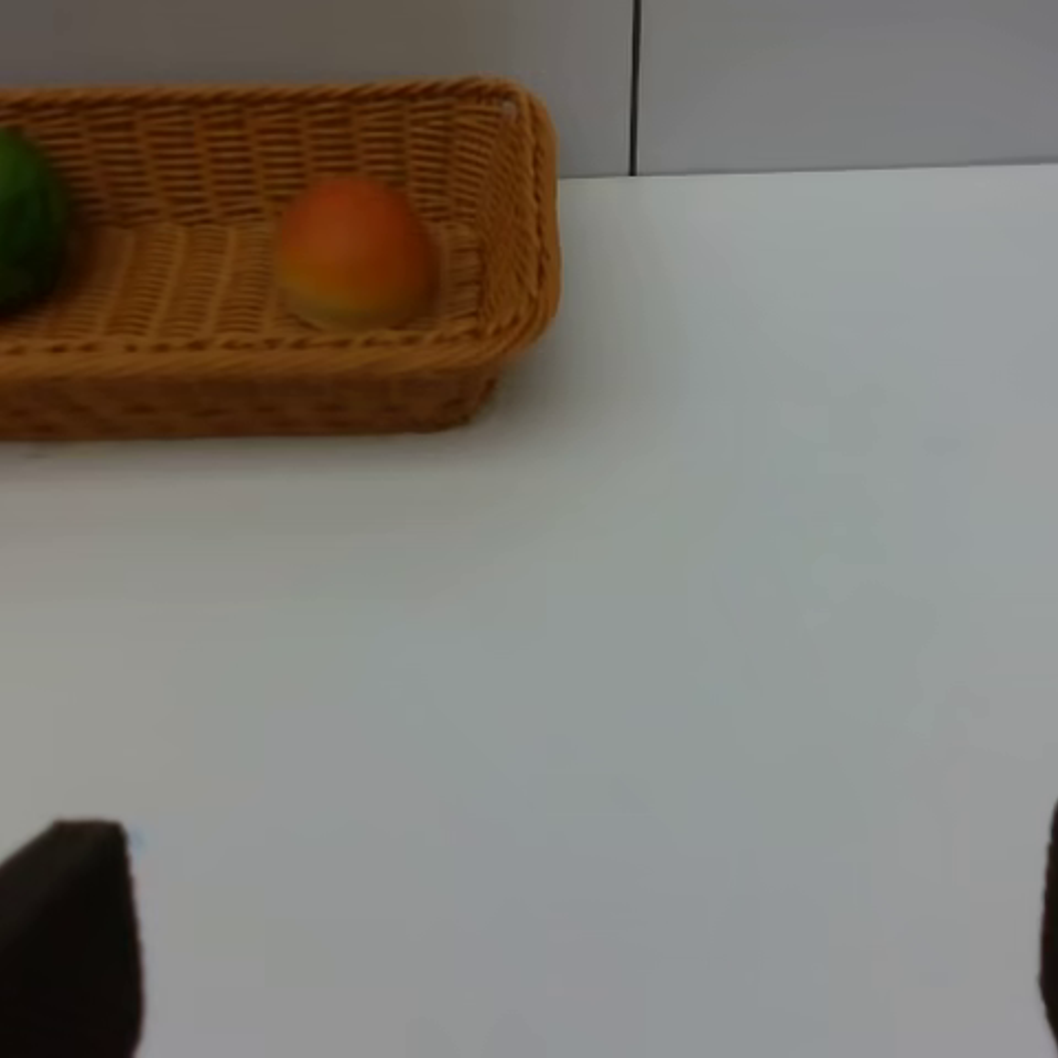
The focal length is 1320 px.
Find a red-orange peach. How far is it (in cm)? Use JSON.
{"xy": [358, 263], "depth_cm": 54.1}
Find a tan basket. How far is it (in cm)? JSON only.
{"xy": [221, 340], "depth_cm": 48.9}
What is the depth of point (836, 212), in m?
0.647
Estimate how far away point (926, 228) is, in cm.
63.4
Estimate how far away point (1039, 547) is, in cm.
49.0
